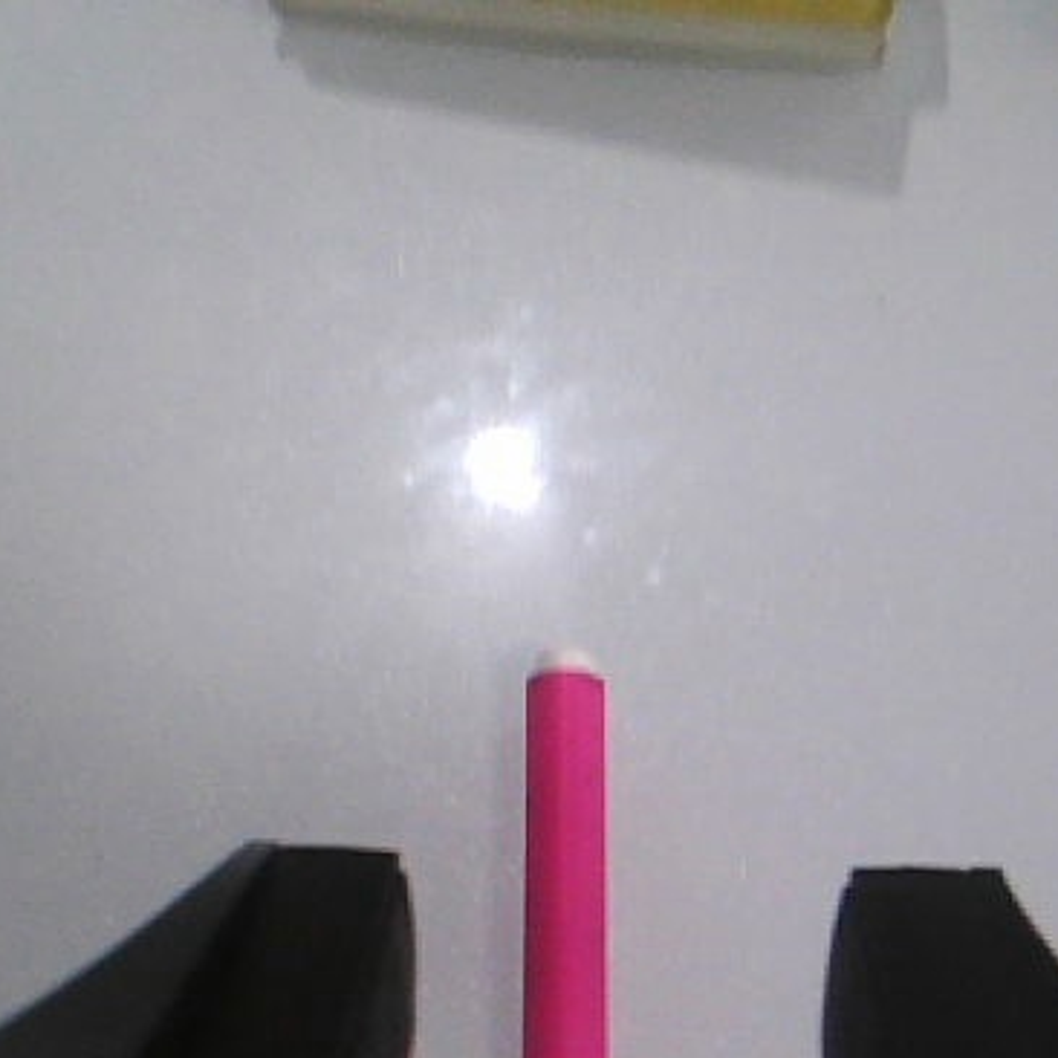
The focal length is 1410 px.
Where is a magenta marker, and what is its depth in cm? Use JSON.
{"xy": [568, 1018], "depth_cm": 25.4}
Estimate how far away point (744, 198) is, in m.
0.34
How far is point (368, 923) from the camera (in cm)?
10.4
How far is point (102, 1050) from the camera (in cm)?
8.2
